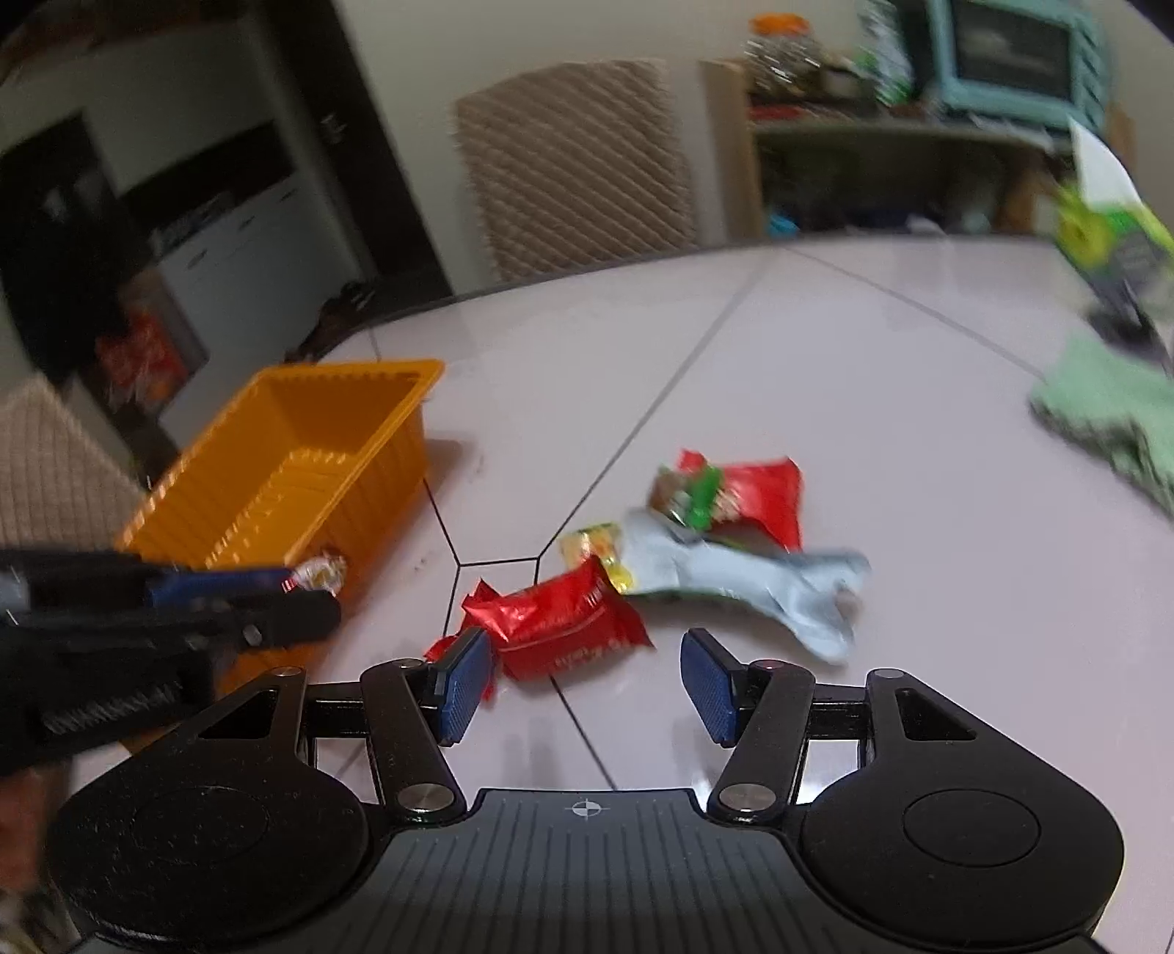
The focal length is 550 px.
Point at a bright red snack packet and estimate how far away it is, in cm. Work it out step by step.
Position in the image: (548, 627)
Opposite edges: (543, 582), (570, 667)
Size in the image = √((570 − 543)² + (667 − 582)²) = 89 px
True size ≈ 3.6 cm
Depth = focal length × true size ÷ size in the image = 550 × 3.6 ÷ 89 = 22.2 cm
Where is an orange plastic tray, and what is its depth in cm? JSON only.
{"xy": [312, 461], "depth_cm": 39.6}
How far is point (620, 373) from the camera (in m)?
0.373
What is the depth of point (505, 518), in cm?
30.6
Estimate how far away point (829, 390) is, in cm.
31.1
